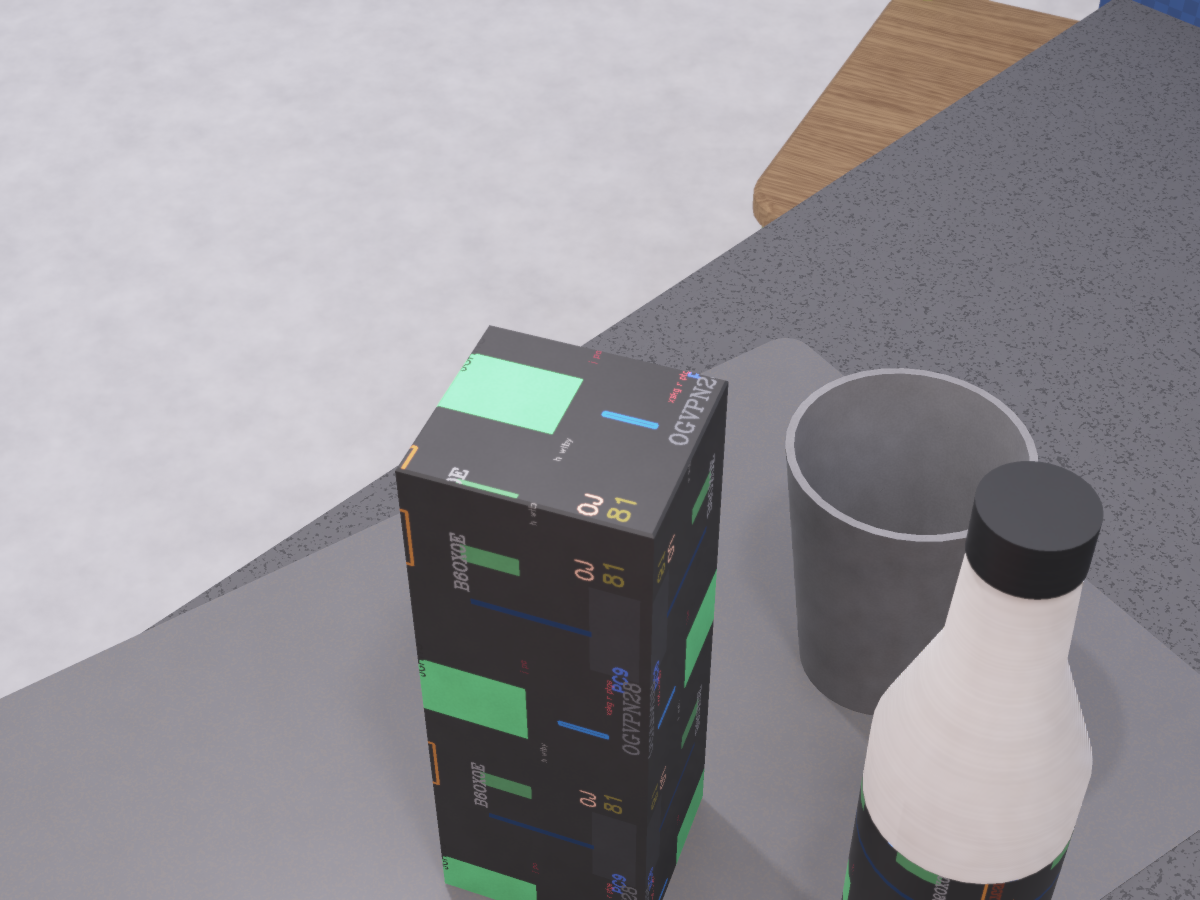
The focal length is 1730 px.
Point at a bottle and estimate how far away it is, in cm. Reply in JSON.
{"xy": [987, 712], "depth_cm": 43.8}
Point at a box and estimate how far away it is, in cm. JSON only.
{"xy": [565, 614], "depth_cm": 47.6}
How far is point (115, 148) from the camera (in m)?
2.320
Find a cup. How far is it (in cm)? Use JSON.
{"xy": [893, 481], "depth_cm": 65.7}
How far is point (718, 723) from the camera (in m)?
0.650
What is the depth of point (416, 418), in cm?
192.9
